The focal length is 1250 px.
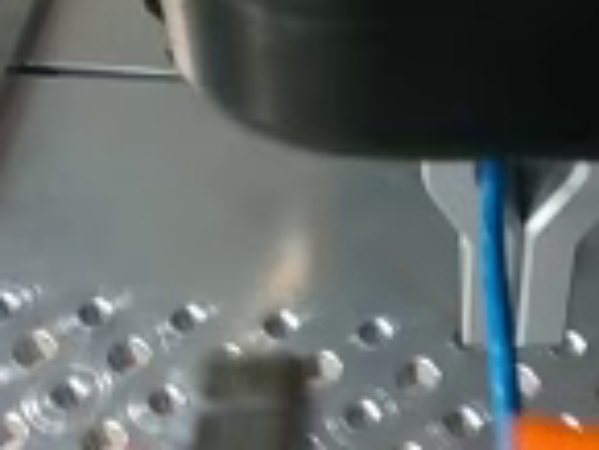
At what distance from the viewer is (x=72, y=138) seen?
0.992ft

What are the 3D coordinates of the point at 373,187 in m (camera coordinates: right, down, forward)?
(0.017, -0.008, 0.284)

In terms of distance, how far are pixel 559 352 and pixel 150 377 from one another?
84 mm

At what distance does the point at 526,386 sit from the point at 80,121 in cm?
12.6

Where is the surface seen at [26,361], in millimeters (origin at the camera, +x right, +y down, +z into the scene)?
(-57, 29, 268)

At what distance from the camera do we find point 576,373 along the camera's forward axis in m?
0.248

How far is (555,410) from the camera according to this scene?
244 millimetres

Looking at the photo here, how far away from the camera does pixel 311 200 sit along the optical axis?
283mm

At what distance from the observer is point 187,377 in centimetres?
25.9

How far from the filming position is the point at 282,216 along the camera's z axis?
28.2 cm

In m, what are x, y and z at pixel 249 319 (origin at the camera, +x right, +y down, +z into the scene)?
(-0.010, 0.020, 0.265)

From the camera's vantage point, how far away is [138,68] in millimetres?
314

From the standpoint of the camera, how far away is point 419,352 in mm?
255

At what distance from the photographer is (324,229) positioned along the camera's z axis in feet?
0.912
